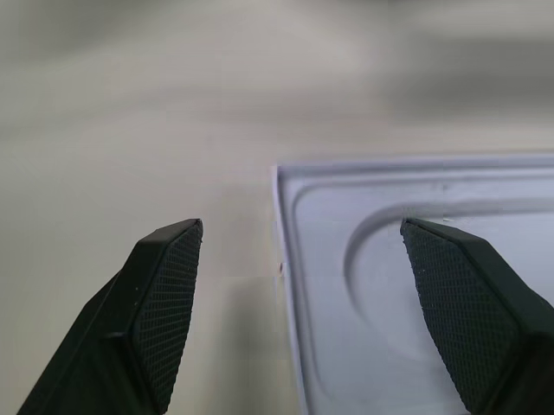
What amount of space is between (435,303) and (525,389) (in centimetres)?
2.5

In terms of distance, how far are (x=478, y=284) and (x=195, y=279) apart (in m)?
0.066

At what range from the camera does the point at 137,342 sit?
5.8cm

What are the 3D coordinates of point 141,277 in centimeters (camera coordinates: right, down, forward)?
(-2.5, 1.3, 6.5)

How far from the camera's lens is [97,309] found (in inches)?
2.39

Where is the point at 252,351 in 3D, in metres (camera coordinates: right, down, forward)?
(-0.007, 0.050, 0.118)

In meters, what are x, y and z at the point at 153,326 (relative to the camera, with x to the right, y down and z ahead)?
(-0.023, 0.023, 0.064)

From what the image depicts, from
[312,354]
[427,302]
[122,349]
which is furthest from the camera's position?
[312,354]

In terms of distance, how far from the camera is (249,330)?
0.400ft

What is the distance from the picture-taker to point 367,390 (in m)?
0.113

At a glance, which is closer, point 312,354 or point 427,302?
point 427,302

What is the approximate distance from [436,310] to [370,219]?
7.4 cm

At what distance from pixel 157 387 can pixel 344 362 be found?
0.243 ft

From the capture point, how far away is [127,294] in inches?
2.45

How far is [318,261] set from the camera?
139 millimetres

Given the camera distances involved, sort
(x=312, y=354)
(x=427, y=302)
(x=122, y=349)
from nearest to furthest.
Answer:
(x=122, y=349)
(x=427, y=302)
(x=312, y=354)

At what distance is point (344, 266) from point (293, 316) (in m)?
0.030

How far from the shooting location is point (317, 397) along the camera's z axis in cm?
11.2

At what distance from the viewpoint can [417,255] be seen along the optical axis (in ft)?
0.304

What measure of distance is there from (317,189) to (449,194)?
65 millimetres

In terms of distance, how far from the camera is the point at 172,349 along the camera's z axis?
73 mm

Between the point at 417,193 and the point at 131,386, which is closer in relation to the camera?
the point at 131,386

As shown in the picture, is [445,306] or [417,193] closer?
[445,306]
